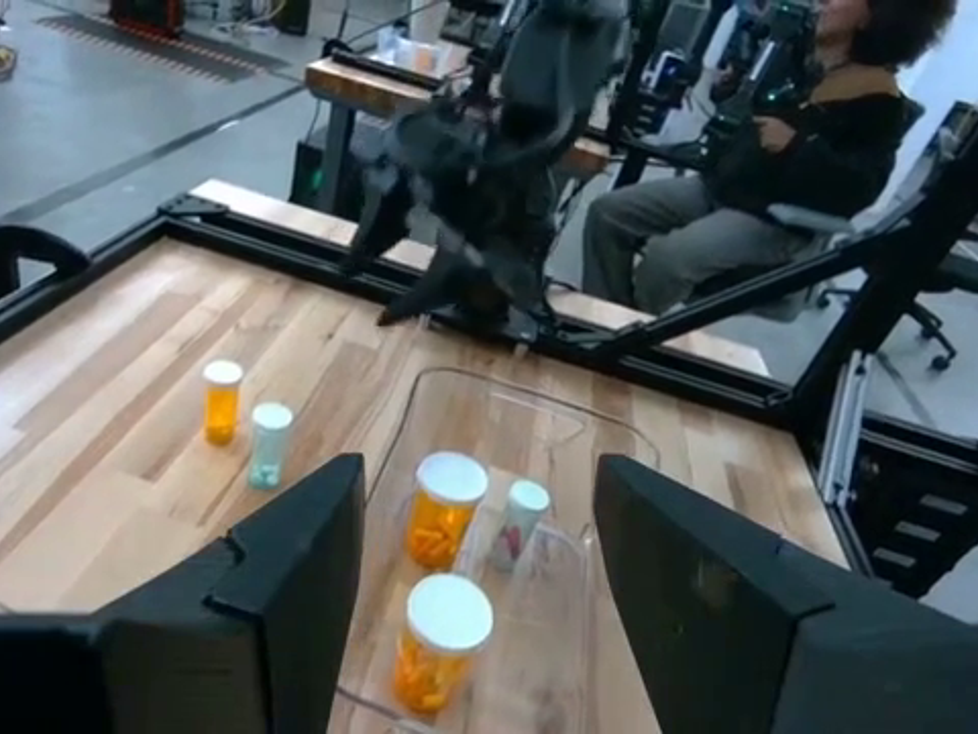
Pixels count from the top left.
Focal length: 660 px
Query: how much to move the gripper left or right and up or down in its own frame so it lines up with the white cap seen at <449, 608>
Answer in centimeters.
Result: 0.2 to the left / 17.5 down
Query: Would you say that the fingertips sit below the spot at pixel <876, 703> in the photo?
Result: no
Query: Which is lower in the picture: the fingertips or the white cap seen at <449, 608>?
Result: the white cap seen at <449, 608>
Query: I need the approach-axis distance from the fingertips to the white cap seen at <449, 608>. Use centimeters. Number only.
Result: 18.2
